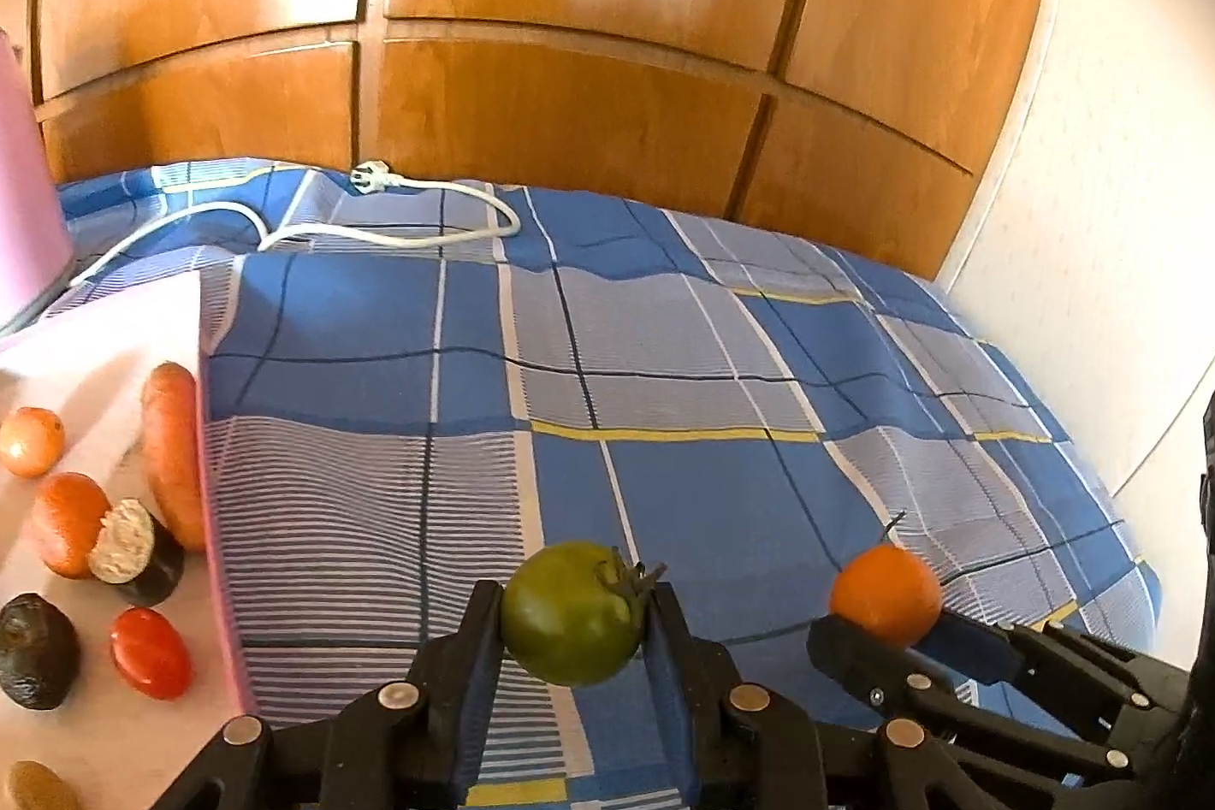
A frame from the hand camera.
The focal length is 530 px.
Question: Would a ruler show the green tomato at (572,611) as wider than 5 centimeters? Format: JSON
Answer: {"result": false}

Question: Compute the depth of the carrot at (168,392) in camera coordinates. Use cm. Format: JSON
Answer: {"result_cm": 17.1}

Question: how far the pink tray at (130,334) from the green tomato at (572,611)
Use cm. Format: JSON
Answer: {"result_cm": 30.3}

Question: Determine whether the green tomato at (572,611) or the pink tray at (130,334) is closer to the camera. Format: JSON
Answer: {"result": "green tomato"}

